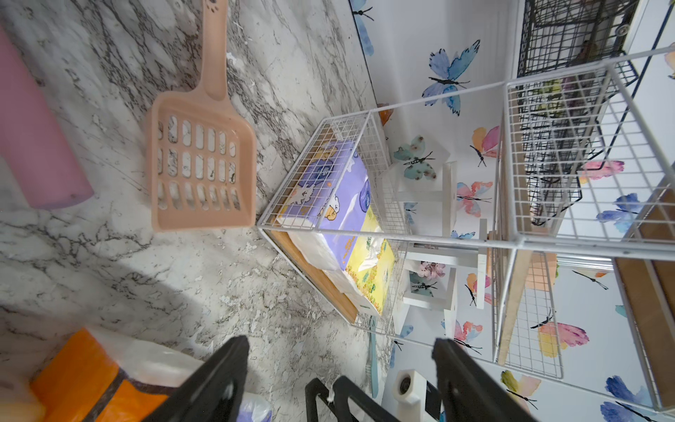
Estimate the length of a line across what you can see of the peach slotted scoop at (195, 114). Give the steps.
Real size ≈ 6.7 cm
Edge pixels: (149, 117), (236, 112)
Apparent size = √((236 − 149)² + (117 − 112)²) = 87 px
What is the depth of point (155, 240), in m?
0.182
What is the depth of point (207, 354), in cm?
22.1
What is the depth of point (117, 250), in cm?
16.4
